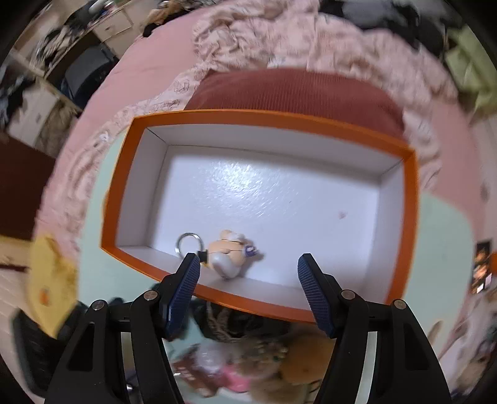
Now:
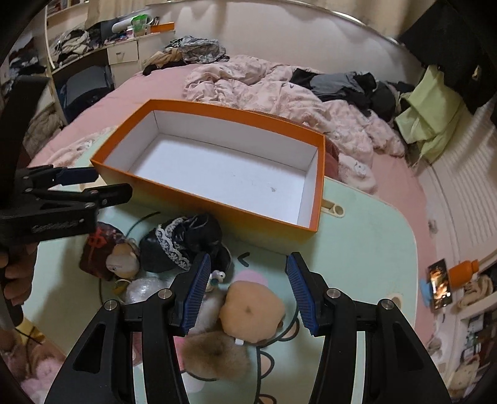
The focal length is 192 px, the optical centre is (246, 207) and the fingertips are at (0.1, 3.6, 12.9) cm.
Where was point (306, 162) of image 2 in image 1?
[381, 167]
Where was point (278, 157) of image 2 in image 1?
[339, 161]
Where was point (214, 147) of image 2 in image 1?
[247, 154]
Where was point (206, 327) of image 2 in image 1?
[266, 377]
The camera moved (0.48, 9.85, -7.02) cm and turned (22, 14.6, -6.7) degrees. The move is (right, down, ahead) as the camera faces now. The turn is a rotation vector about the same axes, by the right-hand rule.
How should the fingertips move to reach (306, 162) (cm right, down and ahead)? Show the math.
Match in image 1: (381, 167)
Lens distortion: large, but it mostly cancels out here
Without the rotation = (381, 167) rotated by (-22, -14.6, 6.7) degrees = (318, 254)
Shift in y = 254 - 162 = 92 px
Pixels from centre = 254 - 207 = 47 px
Depth = (focal length * move down - pixels from centre * move ahead) / shift = (192 * 9.85 - 47 * (-7.02)) / 92 = (1891.2 - (-329.94)) / 92 = 2221.14 / 92 = 24.1 cm
Right of the camera: about 7.9 cm
Down from the camera: about -6.1 cm
From the fingertips = (right, down, depth) - fingertips = (7.9, -6.1, 24.1) - (0.1, 3.6, 12.9) = (7.8, -9.7, 11.2) cm
Between the fingers? no
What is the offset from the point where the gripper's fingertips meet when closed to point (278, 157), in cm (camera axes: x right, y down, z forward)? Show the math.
Match in image 1: (339, 161)
Lens distortion: large, but it mostly cancels out here
Without the rotation = (339, 161) rotated by (-22, -14.6, 6.7) degrees = (283, 244)
Shift in y = 244 - 157 = 87 px
Pixels from centre = 244 - 207 = 37 px
Depth = (focal length * move down - pixels from centre * move ahead) / shift = (192 * 9.85 - 37 * (-7.02)) / 87 = (1891.2 - (-259.74)) / 87 = 2150.94 / 87 = 24.7 cm
Right of the camera: about 4.2 cm
Down from the camera: about -6.7 cm
From the fingertips = (right, down, depth) - fingertips = (4.2, -6.7, 24.7) - (0.1, 3.6, 12.9) = (4.1, -10.3, 11.8) cm
Between the fingers? no
